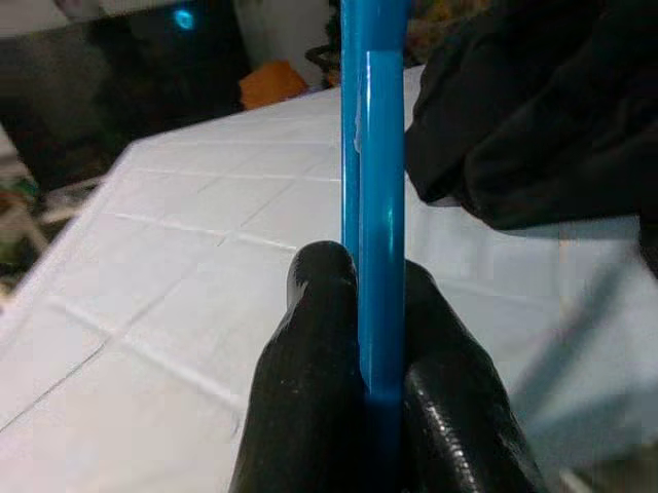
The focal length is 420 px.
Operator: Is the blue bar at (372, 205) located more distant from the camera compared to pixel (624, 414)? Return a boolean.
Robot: False
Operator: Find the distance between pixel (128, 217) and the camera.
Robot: Around 41.1 cm.
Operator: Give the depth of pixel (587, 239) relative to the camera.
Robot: Roughly 23.7 cm from the viewpoint.
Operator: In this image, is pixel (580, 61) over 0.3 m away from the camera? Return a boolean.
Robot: False
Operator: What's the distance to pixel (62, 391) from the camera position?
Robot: That's 20.5 cm.
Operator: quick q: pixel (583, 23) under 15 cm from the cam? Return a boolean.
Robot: False
